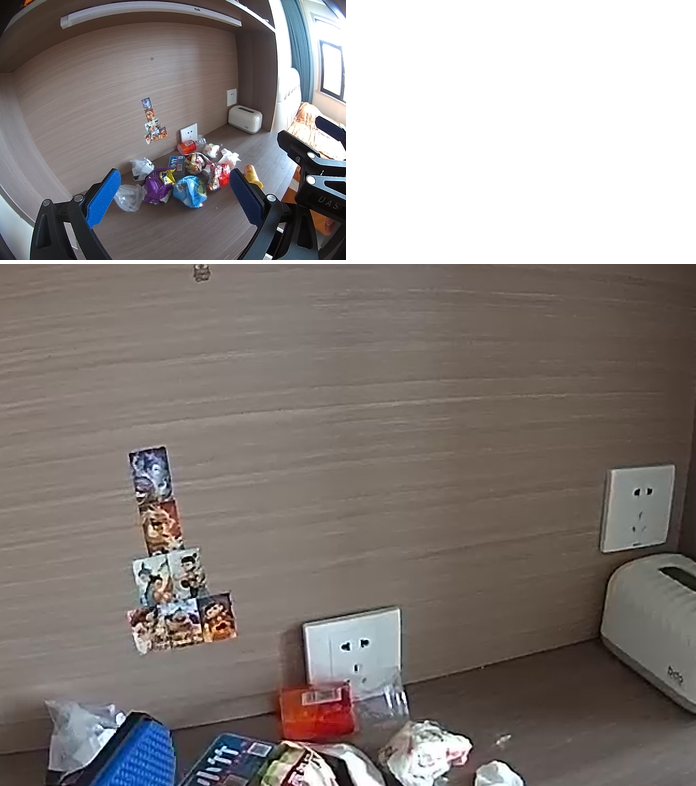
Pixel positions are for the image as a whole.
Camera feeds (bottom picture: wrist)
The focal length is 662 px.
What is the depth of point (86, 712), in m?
0.453
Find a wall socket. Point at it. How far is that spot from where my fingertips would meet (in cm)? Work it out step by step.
Where the fingertips would meet: pixel (445, 721), depth ≈ 12.9 cm
Wall socket: pixel (638, 507), depth ≈ 64.4 cm
Forward = object depth − fingertip depth = 64.4 − 12.9 = 51.5 cm
Right of the fingertips ≈ 19.9 cm
Down from the fingertips ≈ -6.9 cm
Straight-line distance = √(forward² + right² + down²) = √(51.5² + 19.9² + (-6.9)²) = 55.6 cm
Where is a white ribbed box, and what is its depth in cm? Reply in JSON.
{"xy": [690, 650], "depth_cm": 54.6}
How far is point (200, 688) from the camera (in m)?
0.520
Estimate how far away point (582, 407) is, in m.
0.581
